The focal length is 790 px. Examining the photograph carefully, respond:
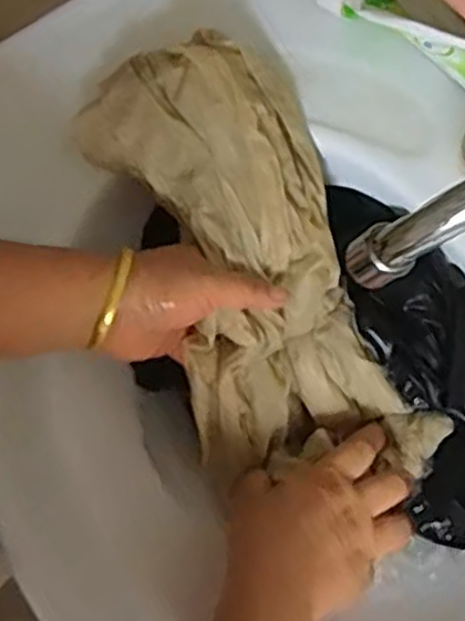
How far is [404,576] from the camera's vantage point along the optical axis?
1.782 feet

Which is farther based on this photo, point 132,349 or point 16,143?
point 16,143

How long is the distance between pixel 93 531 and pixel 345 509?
15.7cm

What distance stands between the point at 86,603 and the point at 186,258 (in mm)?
216

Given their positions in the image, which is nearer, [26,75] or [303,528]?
[303,528]

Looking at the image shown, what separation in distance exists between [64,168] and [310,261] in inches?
7.32

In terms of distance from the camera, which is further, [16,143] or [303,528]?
[16,143]

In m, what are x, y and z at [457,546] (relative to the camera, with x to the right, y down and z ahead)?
(0.150, 0.153, 0.534)

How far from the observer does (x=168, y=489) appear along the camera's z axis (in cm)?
54.2

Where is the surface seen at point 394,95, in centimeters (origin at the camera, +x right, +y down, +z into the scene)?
(11.0, -14.6, 51.3)

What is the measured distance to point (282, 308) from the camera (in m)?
0.50

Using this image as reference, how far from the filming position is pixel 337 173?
1.742 ft

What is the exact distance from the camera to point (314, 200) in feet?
1.64

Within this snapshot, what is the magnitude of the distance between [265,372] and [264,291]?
70 millimetres

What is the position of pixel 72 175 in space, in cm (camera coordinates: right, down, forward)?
(-10.9, -9.5, 55.3)

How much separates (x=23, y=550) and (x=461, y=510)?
0.899ft

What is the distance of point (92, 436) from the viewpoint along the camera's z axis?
53.0cm

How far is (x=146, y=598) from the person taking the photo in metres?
0.53

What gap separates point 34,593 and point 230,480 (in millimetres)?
128

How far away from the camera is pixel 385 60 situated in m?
0.51

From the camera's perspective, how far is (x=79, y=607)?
1.708 feet
